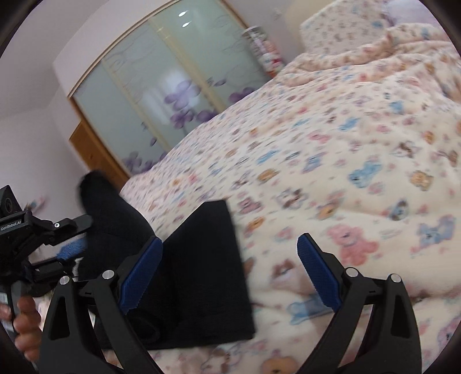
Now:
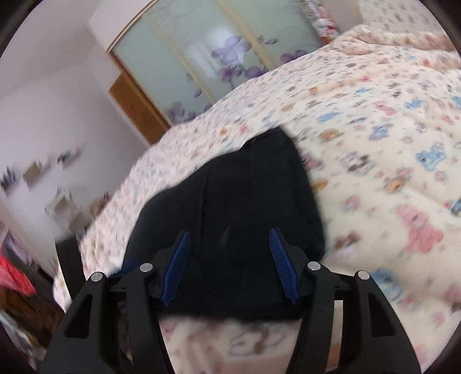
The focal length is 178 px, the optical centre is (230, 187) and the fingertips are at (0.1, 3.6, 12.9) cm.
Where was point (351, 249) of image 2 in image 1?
[288, 275]
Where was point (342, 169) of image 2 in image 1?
[277, 207]
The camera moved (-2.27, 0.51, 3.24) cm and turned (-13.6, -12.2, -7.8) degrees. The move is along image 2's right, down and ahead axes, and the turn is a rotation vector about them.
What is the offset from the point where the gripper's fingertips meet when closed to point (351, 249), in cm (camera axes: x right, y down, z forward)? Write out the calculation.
Same point in image 1: (288, 275)
Lens distortion: too large to triangulate
Depth by eye ≈ 11.0 cm
Right of the camera ≈ 9.5 cm
Down from the camera ≈ 4.9 cm
From the fingertips = (right, down, depth) - fingertips = (9.5, 4.9, 11.0) - (0.1, 3.6, 12.9) = (9.4, 1.3, -1.9) cm
Between the fingers? no
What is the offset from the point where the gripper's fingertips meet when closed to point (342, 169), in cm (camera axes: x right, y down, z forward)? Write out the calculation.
Same point in image 1: (277, 207)
Lens distortion: too large to triangulate
Depth by eye ≈ 17.7 cm
Right of the camera ≈ 13.0 cm
Down from the camera ≈ -2.0 cm
From the fingertips = (right, down, depth) - fingertips = (13.0, -2.0, 17.7) - (0.1, 3.6, 12.9) = (12.9, -5.6, 4.8) cm
Between the fingers? no
